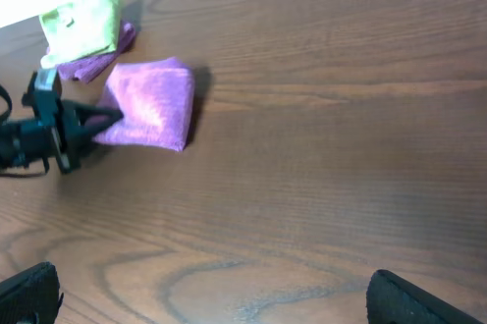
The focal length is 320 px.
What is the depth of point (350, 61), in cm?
35.0
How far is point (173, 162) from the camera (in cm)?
40.0
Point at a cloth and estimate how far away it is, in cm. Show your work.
Position in the image: (149, 87)
Endpoints: (141, 144), (149, 63)
Size in the image = sqrt((149 - 141)^2 + (144 - 63)^2) = 81 px
True size ≈ 10.4 cm
Depth = focal length * true size / size in the image = 320 * 10.4 / 81 = 41.1 cm
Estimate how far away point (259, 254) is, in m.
0.304
